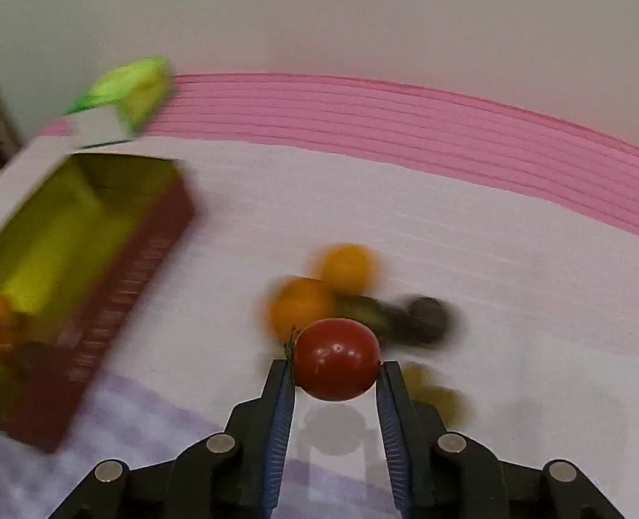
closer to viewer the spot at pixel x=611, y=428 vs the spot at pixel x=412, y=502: the spot at pixel x=412, y=502
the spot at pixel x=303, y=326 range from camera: 20.1 cm
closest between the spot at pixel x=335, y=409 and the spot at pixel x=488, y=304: the spot at pixel x=335, y=409
